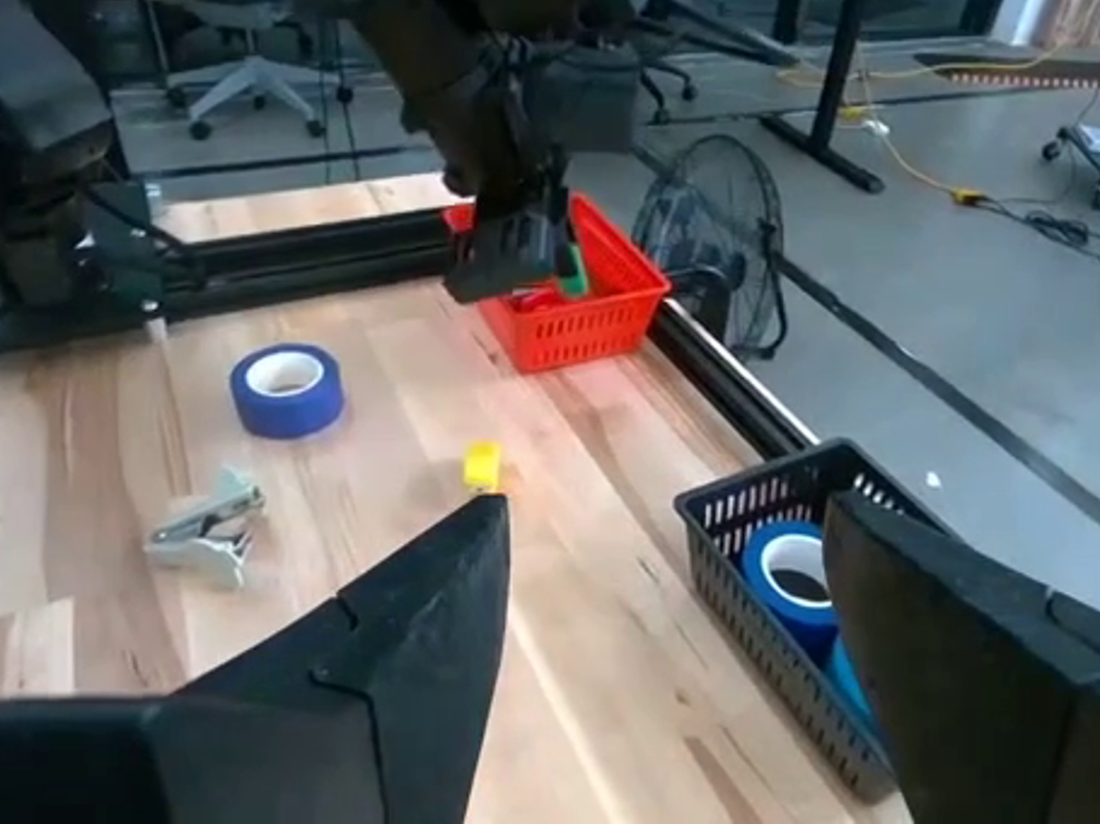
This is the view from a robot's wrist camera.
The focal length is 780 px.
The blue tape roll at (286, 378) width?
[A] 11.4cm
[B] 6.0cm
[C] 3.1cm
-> B
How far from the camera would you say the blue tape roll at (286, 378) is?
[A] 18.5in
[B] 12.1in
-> A
